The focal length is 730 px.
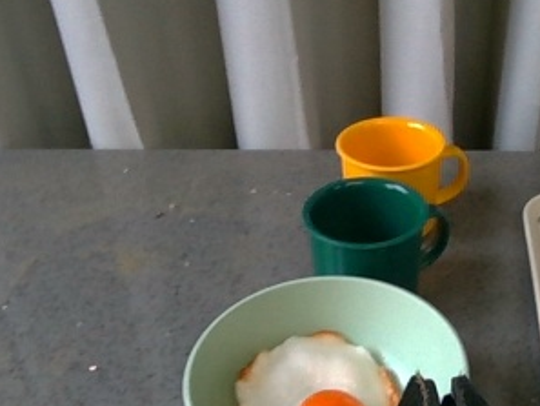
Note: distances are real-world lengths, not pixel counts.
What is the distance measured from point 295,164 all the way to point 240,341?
0.883 ft

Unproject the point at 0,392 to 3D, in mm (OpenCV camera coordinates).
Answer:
(-146, 104, 413)

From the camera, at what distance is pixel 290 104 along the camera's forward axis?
60.6cm

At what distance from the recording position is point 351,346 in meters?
0.378

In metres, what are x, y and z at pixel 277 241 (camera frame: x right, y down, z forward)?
(0.006, 0.027, 0.515)

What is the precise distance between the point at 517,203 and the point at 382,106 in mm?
152

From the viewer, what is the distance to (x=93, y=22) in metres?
0.584

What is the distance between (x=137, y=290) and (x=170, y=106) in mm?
221

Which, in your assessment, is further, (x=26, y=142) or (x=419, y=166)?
(x=26, y=142)

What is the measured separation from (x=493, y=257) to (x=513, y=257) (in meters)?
0.014

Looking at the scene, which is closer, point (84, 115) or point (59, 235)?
point (59, 235)

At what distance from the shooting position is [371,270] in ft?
1.306

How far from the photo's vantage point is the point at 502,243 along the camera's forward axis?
19.29 inches

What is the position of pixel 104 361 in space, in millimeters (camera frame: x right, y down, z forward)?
(-93, 91, 426)

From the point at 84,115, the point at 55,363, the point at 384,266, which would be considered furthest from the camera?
the point at 84,115

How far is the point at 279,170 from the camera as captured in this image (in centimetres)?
60.6

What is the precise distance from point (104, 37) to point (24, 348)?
25.7cm

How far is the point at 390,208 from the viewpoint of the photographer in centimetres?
44.0

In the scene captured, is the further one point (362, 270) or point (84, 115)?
point (84, 115)

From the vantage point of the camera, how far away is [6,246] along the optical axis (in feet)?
1.786

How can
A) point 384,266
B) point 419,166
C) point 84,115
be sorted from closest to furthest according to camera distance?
point 384,266 < point 419,166 < point 84,115

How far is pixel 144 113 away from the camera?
0.637 metres

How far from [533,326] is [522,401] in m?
0.064
